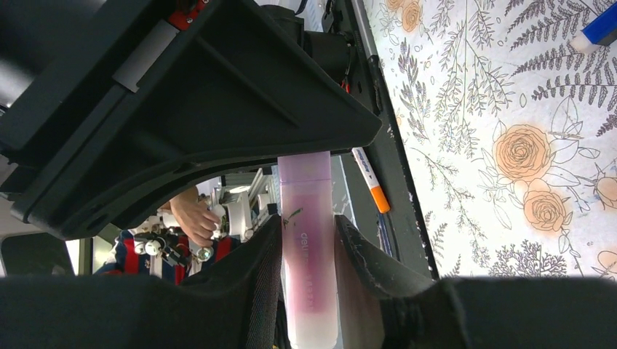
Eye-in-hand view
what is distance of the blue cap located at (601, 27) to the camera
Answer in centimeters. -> Roughly 16.1 centimeters from the viewpoint.
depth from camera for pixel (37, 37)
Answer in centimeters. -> It's roughly 10.1 centimeters from the lens.
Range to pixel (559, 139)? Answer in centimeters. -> 19.3 centimeters, roughly.
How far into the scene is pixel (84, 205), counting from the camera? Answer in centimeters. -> Roughly 9.7 centimeters.
